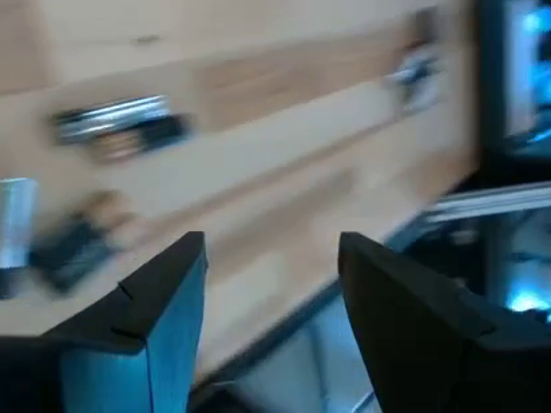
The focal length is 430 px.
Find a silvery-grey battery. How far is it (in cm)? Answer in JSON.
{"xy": [14, 194], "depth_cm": 18.2}
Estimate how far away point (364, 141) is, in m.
0.343
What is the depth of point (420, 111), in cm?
39.3
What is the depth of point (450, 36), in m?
0.409
